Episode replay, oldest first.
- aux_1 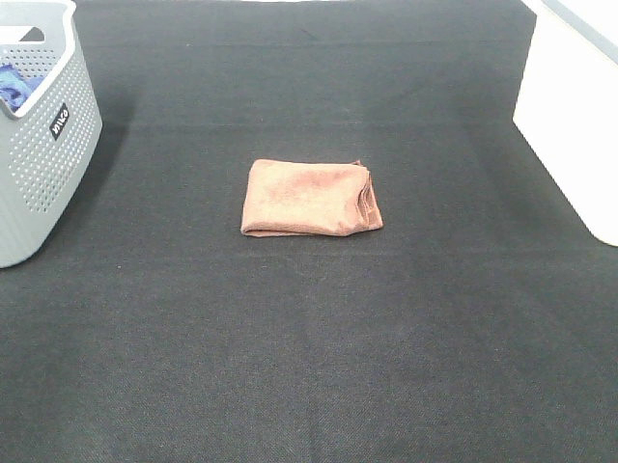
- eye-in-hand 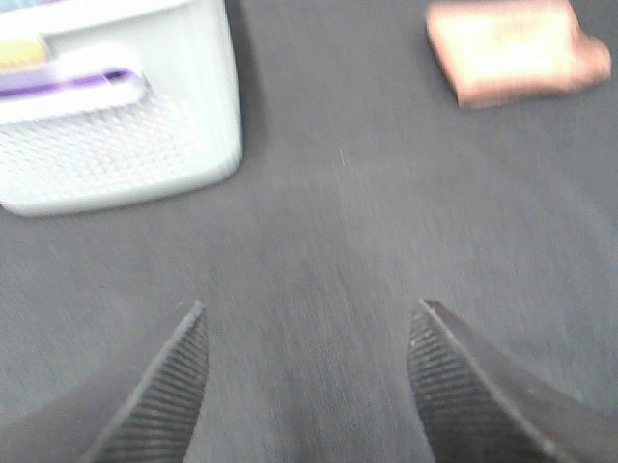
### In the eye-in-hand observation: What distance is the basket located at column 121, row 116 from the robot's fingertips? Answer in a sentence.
The separation between the fingertips and the basket located at column 121, row 116 measures 303 mm.

